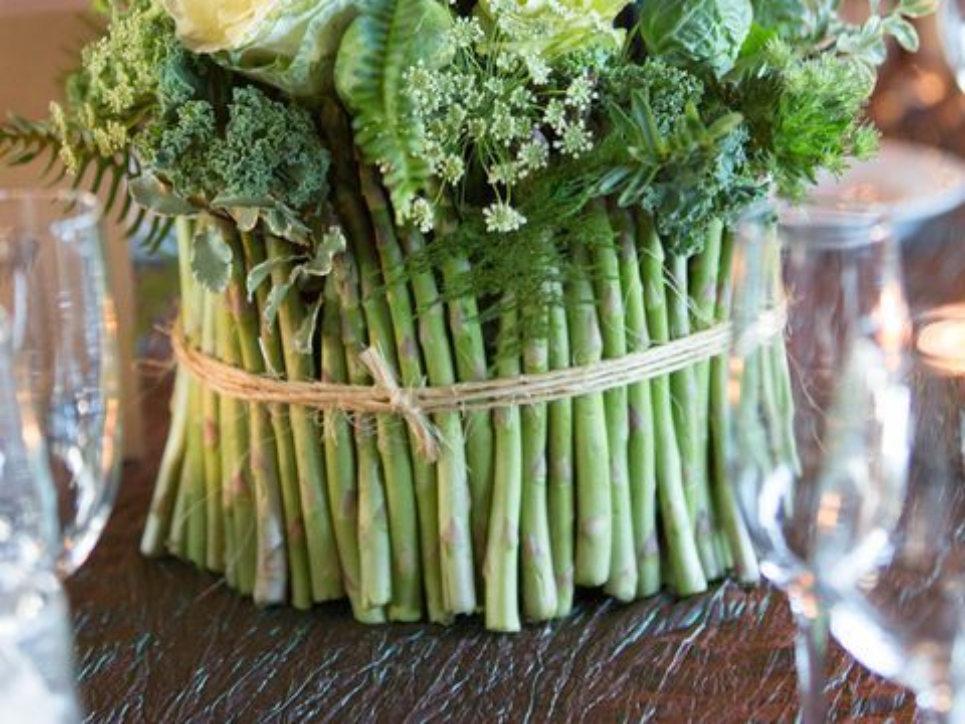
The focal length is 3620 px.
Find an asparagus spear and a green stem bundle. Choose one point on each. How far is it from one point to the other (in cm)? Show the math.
Asparagus spear: pixel (407, 377), depth ≈ 127.1 cm
Green stem bundle: pixel (487, 465), depth ≈ 128.5 cm
Gap in the image plane ≈ 4.3 cm
Depth gap = 128.5 - 127.1 = 1.4 cm
Total distance = √(gap in the image plane² + depth gap²) = √(4.3² + 1.4²) = 4.5 cm
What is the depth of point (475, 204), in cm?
127.1
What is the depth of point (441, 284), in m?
1.27
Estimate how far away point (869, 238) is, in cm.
110.1
